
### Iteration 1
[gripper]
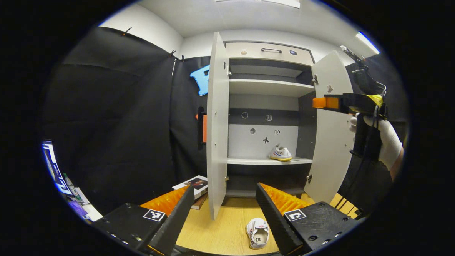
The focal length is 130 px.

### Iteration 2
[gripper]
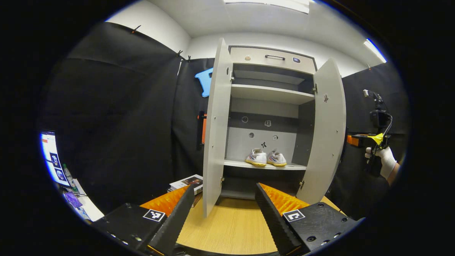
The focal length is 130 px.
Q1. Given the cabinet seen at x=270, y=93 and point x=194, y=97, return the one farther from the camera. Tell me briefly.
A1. The farther one is point x=194, y=97.

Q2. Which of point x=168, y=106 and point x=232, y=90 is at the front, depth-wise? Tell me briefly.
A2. Looks like point x=232, y=90.

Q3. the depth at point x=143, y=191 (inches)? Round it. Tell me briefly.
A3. Approximately 28 inches.

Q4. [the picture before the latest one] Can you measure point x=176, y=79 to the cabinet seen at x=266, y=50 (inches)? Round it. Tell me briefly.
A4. Approximately 34 inches.

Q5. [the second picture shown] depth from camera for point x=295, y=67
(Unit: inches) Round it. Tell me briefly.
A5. 22 inches, roughly.

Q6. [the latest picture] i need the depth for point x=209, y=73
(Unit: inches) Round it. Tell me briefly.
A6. Point x=209, y=73 sits about 43 inches away.

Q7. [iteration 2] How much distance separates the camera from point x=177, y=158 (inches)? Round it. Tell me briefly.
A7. It's 42 inches away.

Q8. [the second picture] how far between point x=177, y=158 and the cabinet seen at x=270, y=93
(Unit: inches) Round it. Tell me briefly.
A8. Roughly 39 inches.

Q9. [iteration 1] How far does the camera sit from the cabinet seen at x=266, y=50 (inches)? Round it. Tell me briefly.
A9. About 20 inches.

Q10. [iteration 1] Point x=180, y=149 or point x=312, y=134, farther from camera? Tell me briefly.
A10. I'd go with point x=180, y=149.

